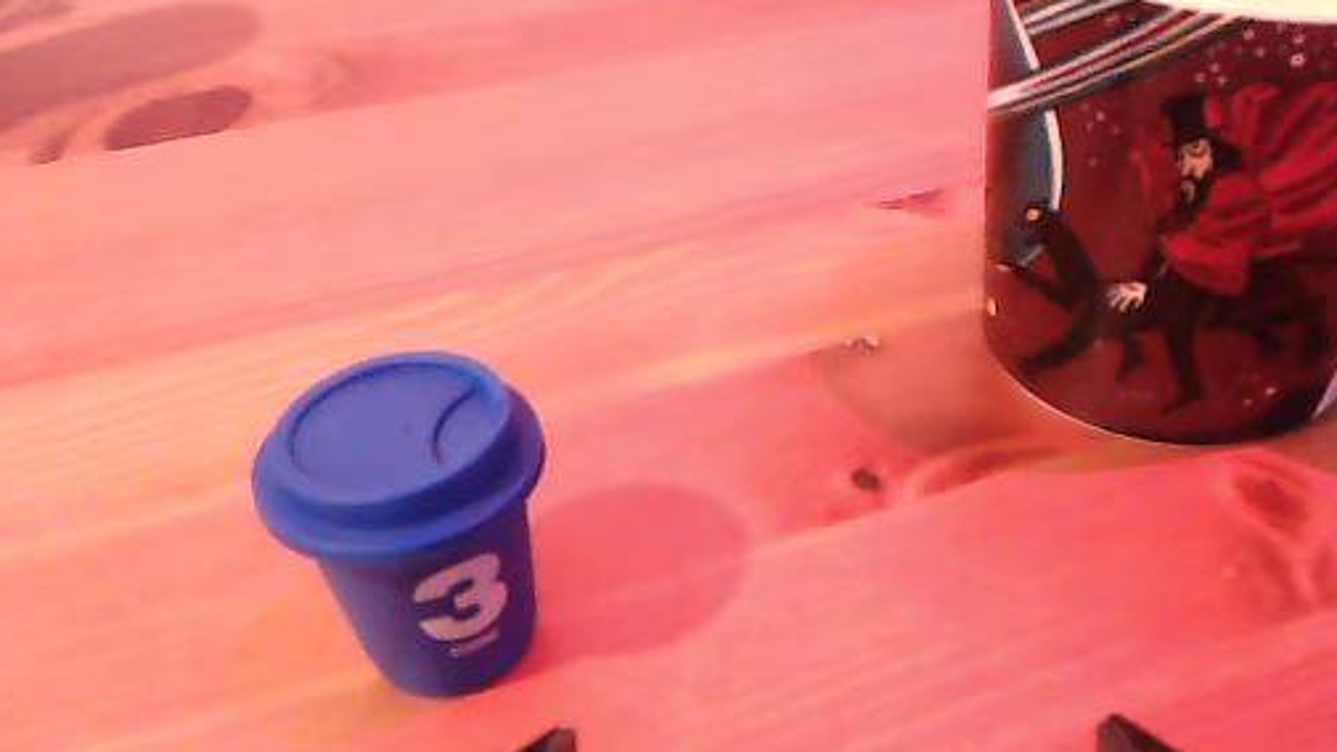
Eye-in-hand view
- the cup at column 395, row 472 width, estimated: 0.033 m
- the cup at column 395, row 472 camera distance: 0.147 m
